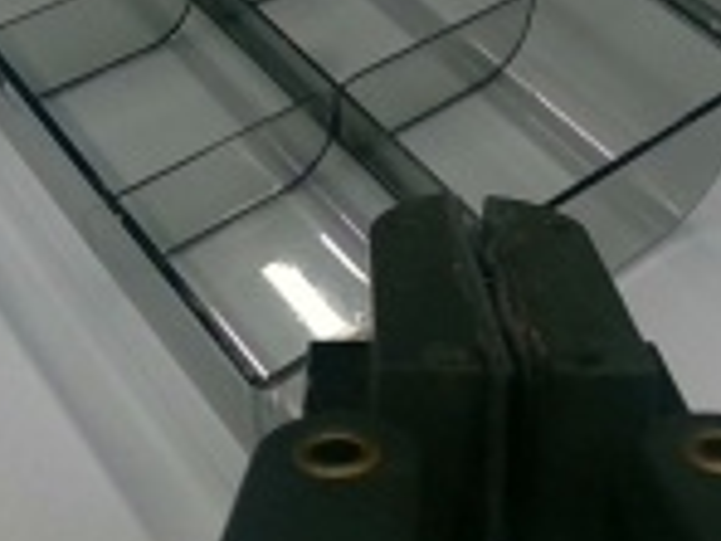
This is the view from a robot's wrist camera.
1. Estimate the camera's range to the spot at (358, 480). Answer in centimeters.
7.1 centimeters.
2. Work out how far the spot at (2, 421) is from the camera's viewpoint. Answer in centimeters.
20.4 centimeters.
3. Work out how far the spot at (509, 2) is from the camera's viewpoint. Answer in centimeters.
24.4 centimeters.
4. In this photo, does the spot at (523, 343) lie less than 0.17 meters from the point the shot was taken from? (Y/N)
Y.
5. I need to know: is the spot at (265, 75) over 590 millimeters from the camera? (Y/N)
N.
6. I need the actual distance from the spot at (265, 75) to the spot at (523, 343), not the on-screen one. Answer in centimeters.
18.4 centimeters.
